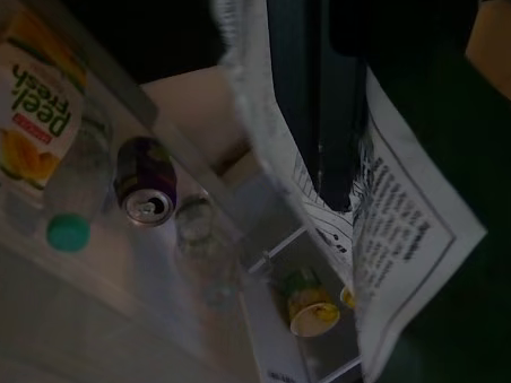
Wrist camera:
I'd like to know the width of the can seen at <145, 183>. Use a full sentence.
Answer: The can seen at <145, 183> is approximately 6.4 cm in width.
